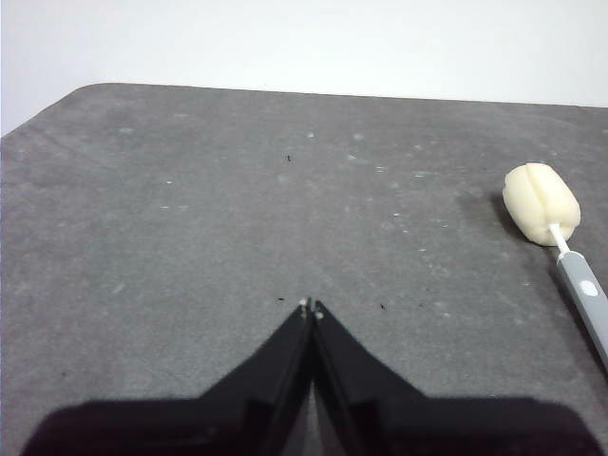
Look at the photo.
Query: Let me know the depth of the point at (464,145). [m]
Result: 0.577
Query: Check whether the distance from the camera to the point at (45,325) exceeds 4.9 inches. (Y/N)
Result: Y
